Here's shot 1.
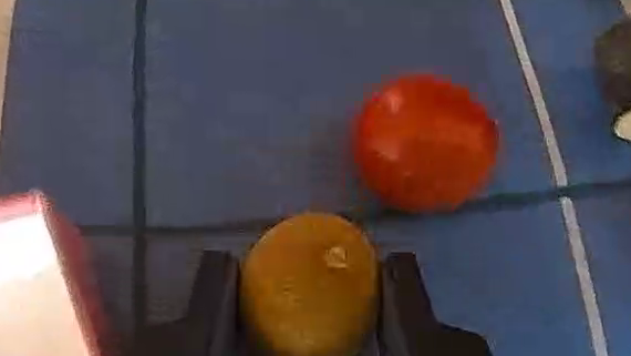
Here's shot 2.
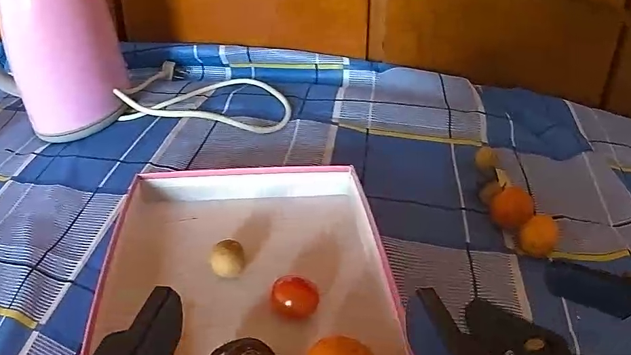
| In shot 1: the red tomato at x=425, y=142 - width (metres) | 0.03 |
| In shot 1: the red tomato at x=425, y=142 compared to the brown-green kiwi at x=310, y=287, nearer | brown-green kiwi |
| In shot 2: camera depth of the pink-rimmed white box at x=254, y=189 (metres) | 0.36 |
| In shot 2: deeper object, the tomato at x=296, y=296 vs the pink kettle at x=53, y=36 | pink kettle |
